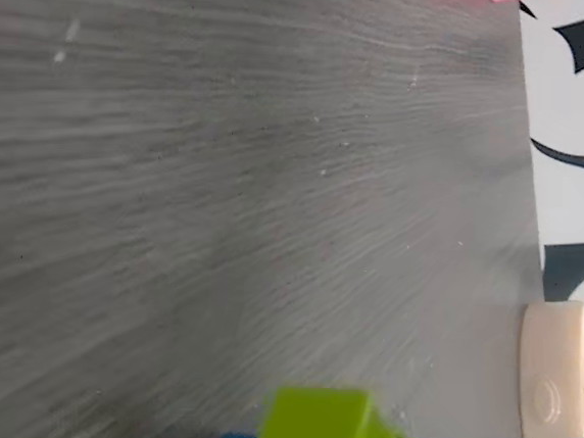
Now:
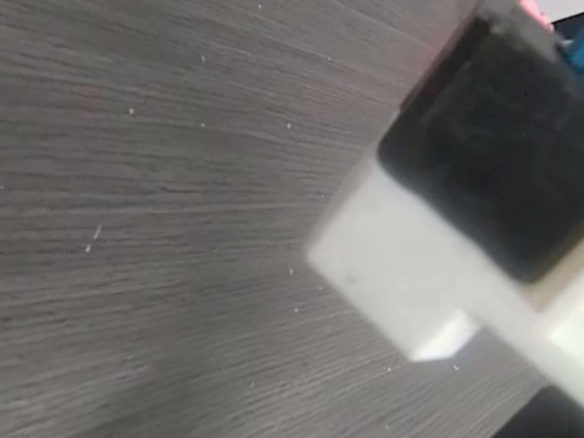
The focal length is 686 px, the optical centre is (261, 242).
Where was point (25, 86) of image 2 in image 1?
out of view
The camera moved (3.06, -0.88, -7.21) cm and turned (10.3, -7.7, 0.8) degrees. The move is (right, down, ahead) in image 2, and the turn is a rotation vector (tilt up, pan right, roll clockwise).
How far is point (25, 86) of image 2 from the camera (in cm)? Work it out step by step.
In image 1: out of view, so can't triangulate
Depth ≈ 18.2 cm
